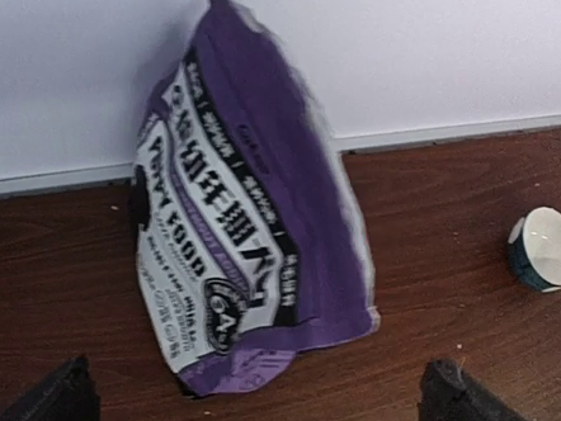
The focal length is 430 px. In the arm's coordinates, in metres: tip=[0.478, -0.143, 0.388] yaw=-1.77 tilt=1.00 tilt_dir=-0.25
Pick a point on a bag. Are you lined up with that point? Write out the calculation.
Bag: at (257, 264)
Going straight down, the gripper lands at: (231, 406)
Gap right in the picture ≈ 0.011 m
Gap up in the picture ≈ 0.091 m
Picture right, in the arm's axes = (cos(yaw), sin(yaw)) = (cos(-1.77), sin(-1.77)) = (-0.198, -0.980)
Picture up, in the arm's axes = (-sin(yaw), cos(yaw)) = (0.980, -0.198)
Move = gap right × picture right + gap up × picture up = 0.011 × (-0.198, -0.980) + 0.091 × (0.980, -0.198) = (0.087, -0.029) m
Target = tip + move = (0.478, -0.143) + (0.087, -0.029) = (0.565, -0.172) m
Length of the move = √(0.087² + (-0.029)²) = 0.092 m
Lined up (within 0.02 m)? 0.092 ≥ 0.02, so no
